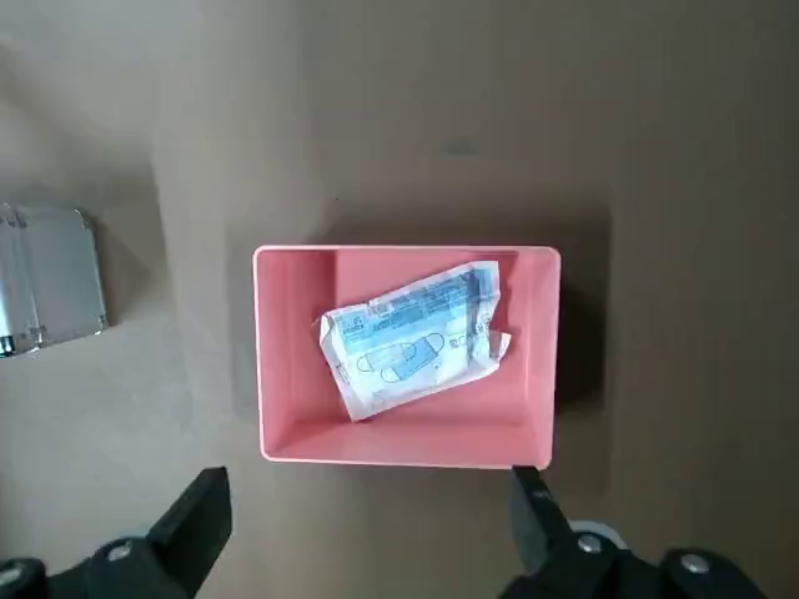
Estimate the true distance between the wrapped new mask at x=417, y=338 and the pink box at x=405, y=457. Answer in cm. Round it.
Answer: approx 14 centimetres
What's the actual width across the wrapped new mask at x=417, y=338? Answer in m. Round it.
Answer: Roughly 0.13 metres.
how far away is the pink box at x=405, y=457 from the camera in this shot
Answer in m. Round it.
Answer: Looks like 0.54 metres.
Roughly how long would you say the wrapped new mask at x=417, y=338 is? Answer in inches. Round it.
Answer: 8 inches.
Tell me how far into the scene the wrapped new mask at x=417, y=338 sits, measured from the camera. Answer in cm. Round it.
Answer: The wrapped new mask at x=417, y=338 sits about 59 centimetres away.
